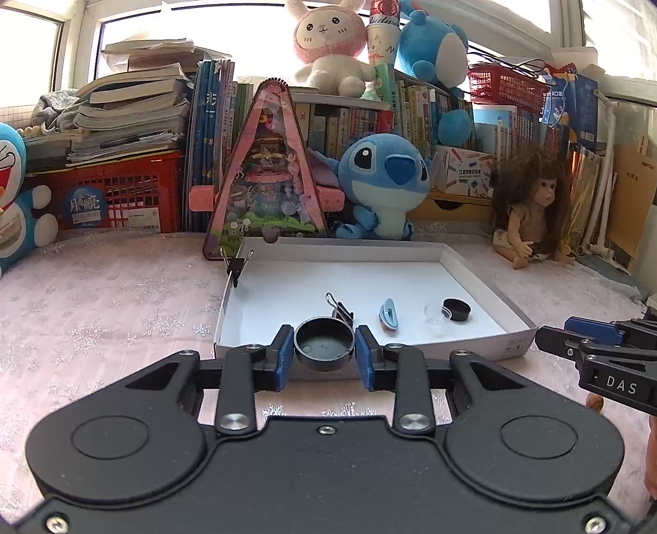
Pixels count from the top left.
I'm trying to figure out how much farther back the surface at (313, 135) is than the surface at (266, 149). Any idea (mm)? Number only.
140

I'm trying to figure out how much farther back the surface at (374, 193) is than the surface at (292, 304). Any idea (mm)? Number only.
108

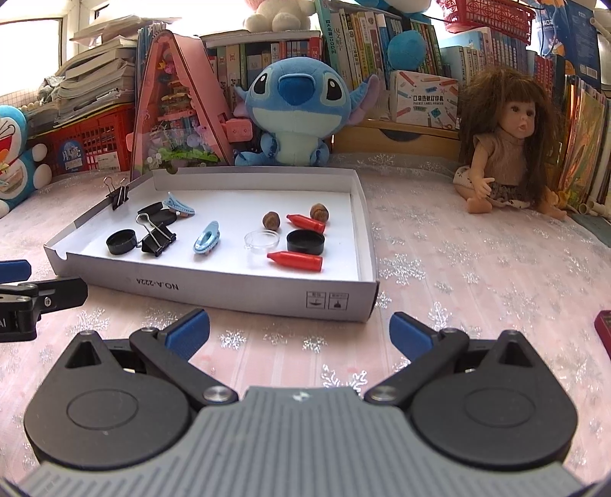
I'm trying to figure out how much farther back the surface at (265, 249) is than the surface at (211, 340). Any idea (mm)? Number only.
73

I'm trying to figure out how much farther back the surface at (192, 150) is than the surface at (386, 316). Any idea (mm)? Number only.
195

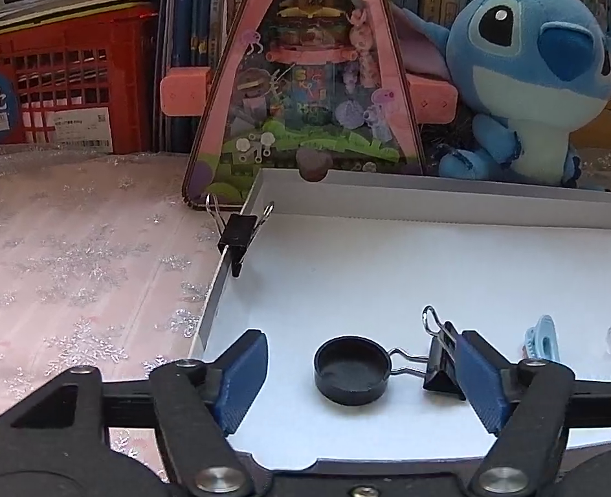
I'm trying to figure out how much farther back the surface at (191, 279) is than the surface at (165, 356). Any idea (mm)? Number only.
54

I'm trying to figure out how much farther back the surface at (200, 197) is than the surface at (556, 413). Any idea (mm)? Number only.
273

